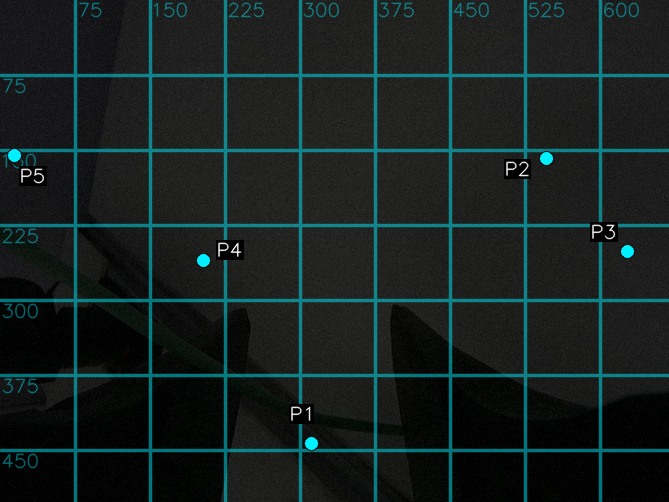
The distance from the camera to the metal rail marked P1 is 0.268 meters.
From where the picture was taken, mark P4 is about 0.382 meters away.
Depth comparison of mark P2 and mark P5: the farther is mark P5.
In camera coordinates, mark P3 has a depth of 0.162 meters.
